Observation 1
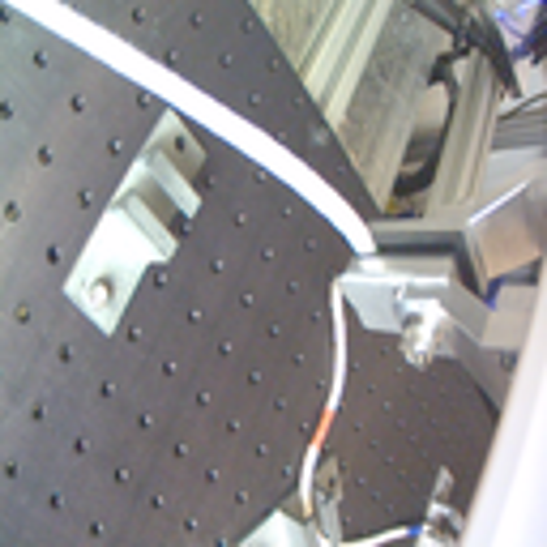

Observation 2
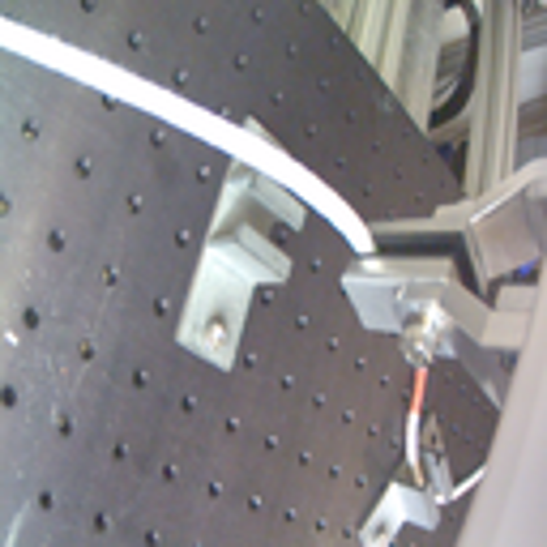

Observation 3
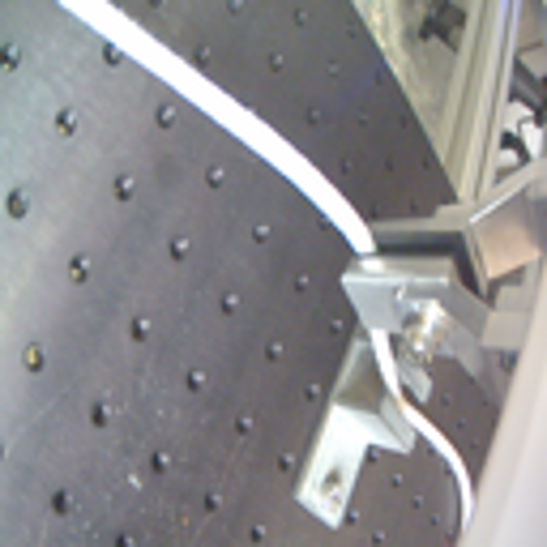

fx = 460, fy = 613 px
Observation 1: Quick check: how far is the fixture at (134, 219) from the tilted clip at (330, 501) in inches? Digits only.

7.1

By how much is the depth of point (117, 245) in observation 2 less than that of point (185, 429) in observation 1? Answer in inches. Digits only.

2.3

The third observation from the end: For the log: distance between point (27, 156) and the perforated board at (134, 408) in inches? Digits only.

4.2

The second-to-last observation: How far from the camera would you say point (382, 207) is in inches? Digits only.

10.9

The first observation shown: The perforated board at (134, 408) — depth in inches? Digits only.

8.7

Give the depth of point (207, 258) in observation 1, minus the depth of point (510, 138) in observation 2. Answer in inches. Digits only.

-7.7

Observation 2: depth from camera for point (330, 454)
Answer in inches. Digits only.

9.8

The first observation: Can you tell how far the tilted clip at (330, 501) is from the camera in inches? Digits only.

10.8

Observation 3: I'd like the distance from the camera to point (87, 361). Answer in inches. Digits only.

5.2

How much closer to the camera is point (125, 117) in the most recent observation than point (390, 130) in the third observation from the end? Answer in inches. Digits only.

16.4

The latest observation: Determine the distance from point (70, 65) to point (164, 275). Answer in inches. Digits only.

2.4

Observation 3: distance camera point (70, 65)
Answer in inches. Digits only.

5.2

